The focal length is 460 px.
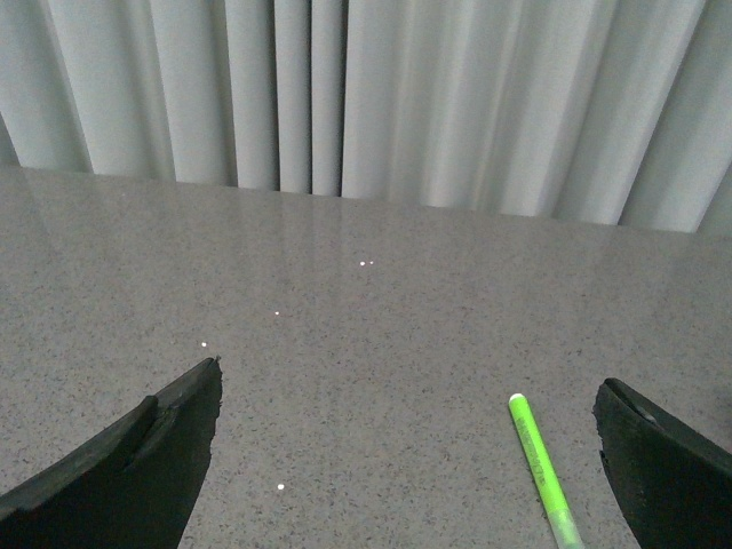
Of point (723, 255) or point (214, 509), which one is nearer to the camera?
point (214, 509)

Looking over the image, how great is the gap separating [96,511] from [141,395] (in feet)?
1.09

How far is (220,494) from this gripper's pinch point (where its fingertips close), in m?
0.25

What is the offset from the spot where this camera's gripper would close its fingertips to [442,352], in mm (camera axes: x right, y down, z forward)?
(61, 45, 319)

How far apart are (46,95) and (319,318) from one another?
0.58m

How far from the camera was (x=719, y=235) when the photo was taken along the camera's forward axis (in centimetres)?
68.2

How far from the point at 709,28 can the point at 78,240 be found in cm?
82.0

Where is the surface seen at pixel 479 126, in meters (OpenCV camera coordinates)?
(0.161, -0.218, 0.640)

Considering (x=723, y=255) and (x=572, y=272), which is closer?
(x=572, y=272)

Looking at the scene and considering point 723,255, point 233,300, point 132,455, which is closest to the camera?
point 132,455

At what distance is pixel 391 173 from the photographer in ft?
2.27

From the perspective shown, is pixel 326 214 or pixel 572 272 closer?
pixel 572 272

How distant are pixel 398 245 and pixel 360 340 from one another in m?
0.20

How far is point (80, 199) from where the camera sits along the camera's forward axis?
0.66 metres

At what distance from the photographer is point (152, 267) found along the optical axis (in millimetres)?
516

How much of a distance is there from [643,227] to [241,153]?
0.62 meters

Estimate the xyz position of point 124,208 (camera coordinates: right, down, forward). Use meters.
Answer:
(-0.342, -0.103, 0.643)

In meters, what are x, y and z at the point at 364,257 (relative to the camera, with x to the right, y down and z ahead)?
(-0.002, -0.028, 0.559)

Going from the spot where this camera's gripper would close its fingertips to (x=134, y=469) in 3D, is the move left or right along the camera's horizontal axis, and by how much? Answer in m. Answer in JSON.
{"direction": "left", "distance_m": 0.044}

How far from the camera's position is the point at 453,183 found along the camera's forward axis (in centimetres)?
68.0

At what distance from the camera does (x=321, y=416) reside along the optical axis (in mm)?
353

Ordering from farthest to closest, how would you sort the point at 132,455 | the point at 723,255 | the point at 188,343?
the point at 723,255 > the point at 188,343 > the point at 132,455

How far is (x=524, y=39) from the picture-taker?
0.59 metres

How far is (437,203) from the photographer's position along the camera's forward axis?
69.0cm

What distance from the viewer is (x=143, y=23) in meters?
0.61

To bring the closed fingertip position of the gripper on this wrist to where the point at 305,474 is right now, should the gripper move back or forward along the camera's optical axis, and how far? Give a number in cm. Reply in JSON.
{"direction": "forward", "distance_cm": 20.9}

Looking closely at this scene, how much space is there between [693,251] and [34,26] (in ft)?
3.15
